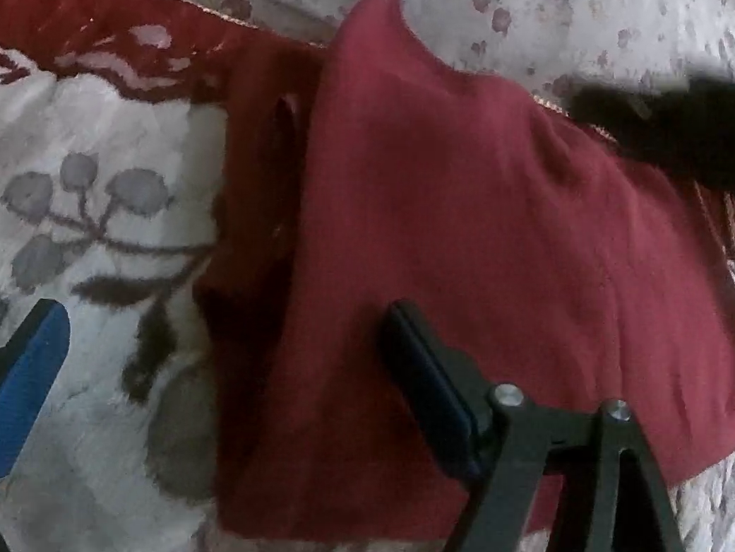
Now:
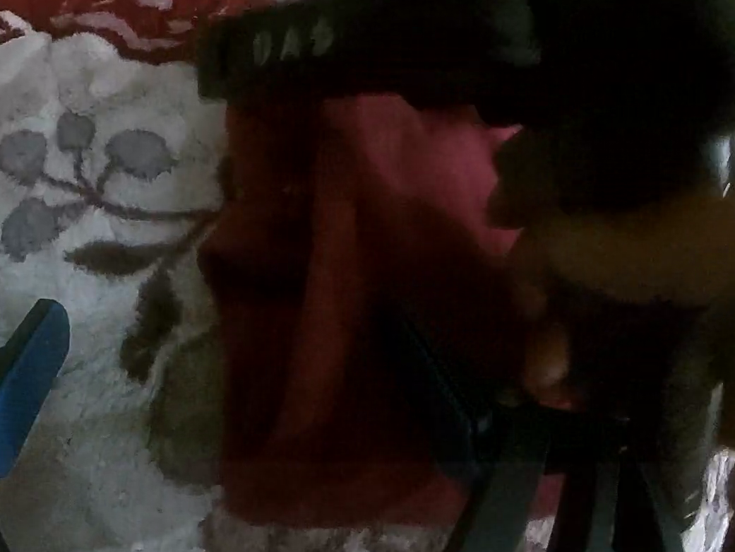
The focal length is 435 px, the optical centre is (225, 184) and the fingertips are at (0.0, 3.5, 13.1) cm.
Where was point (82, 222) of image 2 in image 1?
[86, 258]
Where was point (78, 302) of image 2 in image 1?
[82, 331]
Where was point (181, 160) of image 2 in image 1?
[178, 197]
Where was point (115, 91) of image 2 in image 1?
[115, 131]
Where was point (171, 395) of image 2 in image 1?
[167, 417]
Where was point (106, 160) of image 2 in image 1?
[108, 198]
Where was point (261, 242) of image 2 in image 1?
[252, 272]
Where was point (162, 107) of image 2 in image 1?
[159, 145]
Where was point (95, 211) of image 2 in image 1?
[98, 247]
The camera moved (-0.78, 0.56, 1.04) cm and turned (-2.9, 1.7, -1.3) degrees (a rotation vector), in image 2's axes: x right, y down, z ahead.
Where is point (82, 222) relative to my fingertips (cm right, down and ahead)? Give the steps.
In image 1: (86, 258)
Lens distortion: too large to triangulate
Depth ~ 14.9 cm
Right of the camera ~ -5.1 cm
Down from the camera ~ 1.4 cm
Offset = (right, down, depth) - fingertips = (-5.1, 1.4, 14.9) - (0.0, 3.5, 13.1) = (-5.1, -2.1, 1.8) cm
Between the fingers? no
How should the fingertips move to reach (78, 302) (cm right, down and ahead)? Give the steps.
In image 1: (82, 331)
Lens distortion: too large to triangulate
Depth ~ 13.0 cm
Right of the camera ~ -4.7 cm
Down from the camera ~ 3.8 cm
Offset = (right, down, depth) - fingertips = (-4.7, 3.8, 13.0) - (0.0, 3.5, 13.1) = (-4.7, 0.3, -0.1) cm
Between the fingers? maybe
